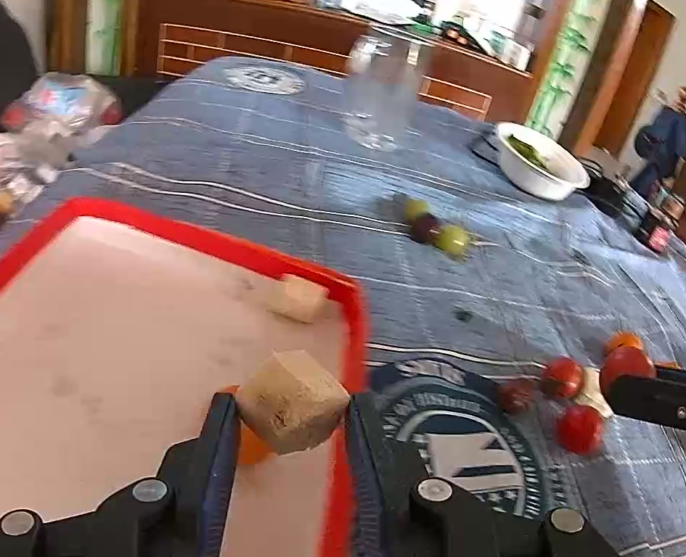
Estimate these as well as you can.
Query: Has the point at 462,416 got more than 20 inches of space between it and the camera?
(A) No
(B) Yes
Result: A
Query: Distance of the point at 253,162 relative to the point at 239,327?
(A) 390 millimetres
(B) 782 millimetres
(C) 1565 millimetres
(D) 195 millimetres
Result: D
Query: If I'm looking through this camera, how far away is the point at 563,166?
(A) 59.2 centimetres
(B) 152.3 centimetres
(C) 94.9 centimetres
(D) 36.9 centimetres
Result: A
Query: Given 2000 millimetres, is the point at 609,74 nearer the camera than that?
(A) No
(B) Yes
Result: B
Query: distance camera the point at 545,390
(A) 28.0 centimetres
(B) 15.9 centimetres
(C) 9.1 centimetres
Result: A
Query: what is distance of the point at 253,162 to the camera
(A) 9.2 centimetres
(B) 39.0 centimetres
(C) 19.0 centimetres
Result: B
